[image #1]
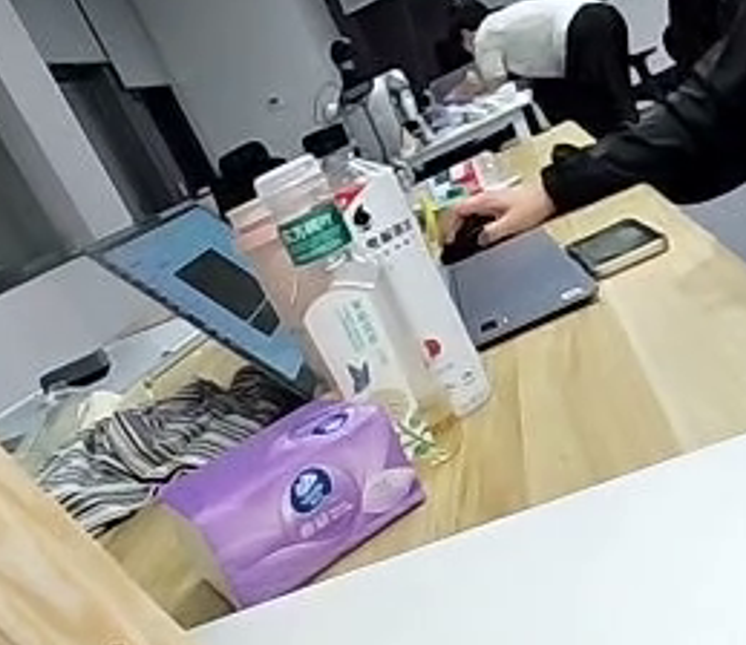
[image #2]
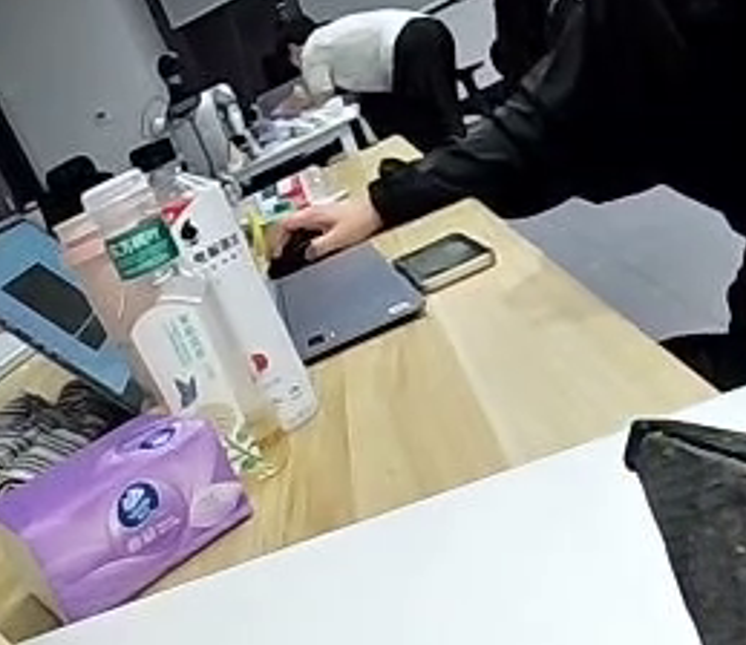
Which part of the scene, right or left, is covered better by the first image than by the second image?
left
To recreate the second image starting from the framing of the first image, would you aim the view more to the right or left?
right
